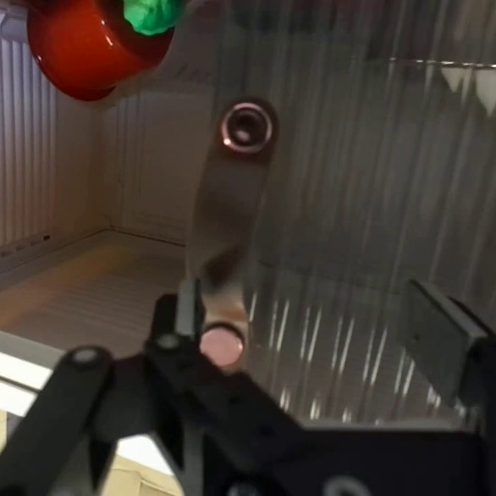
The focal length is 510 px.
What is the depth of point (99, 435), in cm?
10.2
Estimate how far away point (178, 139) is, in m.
0.511
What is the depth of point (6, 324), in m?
0.356
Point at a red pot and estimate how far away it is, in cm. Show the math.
Location: (89, 48)
Endpoints: (31, 50), (167, 50)
Size in the image = 167 − 31 = 136 px
Physical size ≈ 10.8 cm
Distance = focal length × physical size / size in the image = 510 × 10.8 / 136 = 40.5 cm
